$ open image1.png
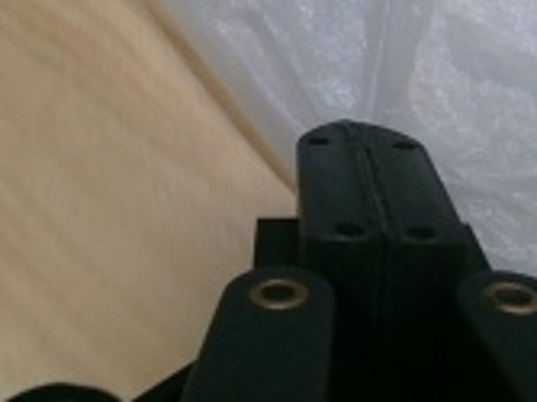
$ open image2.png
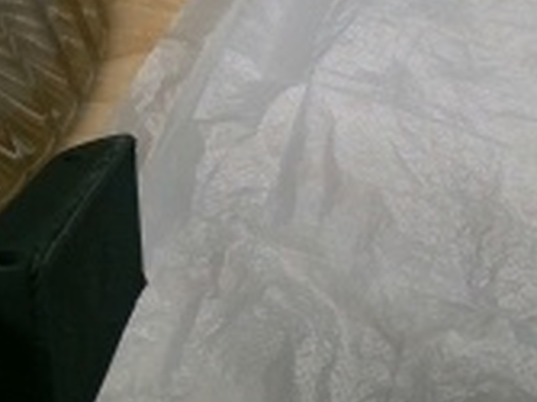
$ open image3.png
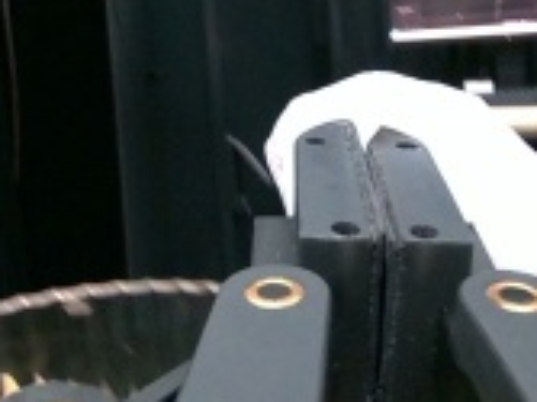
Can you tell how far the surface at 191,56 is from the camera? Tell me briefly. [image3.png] Approximately 1.586 m.
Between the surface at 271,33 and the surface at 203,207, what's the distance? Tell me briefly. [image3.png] Somewhere around 0.502 m.
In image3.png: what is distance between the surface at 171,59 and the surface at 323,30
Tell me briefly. 0.677 m or so.
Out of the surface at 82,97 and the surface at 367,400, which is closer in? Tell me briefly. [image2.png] The surface at 367,400, by the look of it.
